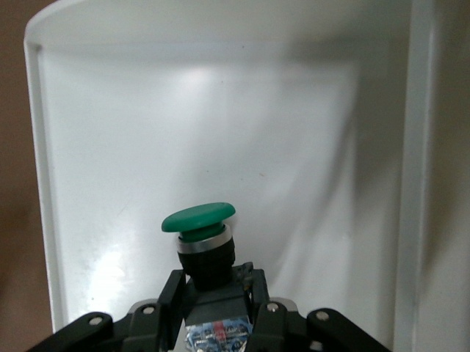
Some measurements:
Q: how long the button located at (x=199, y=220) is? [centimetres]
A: 3.5 cm
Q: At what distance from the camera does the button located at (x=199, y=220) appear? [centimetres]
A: 13.9 cm
